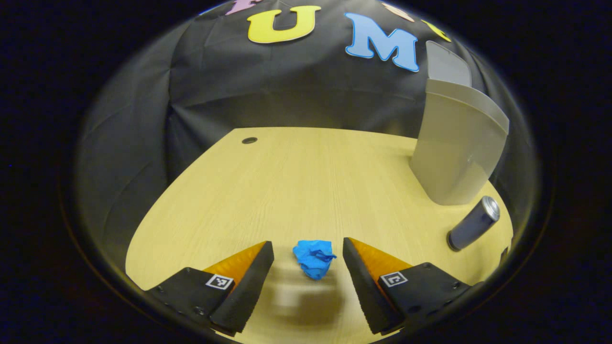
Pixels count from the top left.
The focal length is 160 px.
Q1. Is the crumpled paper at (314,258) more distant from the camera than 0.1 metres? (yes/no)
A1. Yes.

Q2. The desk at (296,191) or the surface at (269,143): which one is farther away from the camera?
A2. surface at (269,143)

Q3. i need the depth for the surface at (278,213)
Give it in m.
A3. 0.261

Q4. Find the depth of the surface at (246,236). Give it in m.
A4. 0.220

